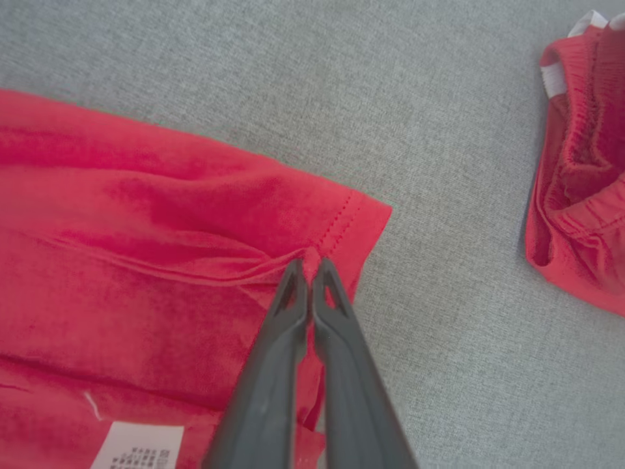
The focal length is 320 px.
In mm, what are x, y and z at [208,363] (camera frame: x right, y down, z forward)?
(-41, 51, 124)

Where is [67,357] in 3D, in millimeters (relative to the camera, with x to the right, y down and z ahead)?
(-91, 45, 115)

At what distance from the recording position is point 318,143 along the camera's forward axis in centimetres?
13.9

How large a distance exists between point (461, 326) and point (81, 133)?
174mm

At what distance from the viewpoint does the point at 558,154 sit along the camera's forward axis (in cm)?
16.1

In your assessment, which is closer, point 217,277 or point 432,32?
point 217,277

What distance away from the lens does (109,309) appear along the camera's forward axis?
0.12m

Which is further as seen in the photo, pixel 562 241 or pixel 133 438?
pixel 562 241

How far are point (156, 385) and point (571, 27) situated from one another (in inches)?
11.42

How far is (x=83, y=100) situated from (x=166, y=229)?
0.182 feet

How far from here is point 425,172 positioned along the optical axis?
0.15 metres

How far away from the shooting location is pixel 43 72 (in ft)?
0.39

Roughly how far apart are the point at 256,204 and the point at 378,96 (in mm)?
76

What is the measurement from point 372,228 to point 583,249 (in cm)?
10.7

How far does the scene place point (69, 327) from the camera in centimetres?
11.5

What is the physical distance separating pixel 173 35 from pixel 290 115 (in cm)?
5.3

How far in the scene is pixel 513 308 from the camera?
15.8 cm

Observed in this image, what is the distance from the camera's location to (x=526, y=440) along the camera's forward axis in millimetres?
159

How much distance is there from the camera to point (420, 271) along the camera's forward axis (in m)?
0.15

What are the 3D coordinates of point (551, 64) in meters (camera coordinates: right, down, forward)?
(0.126, -0.090, 0.169)
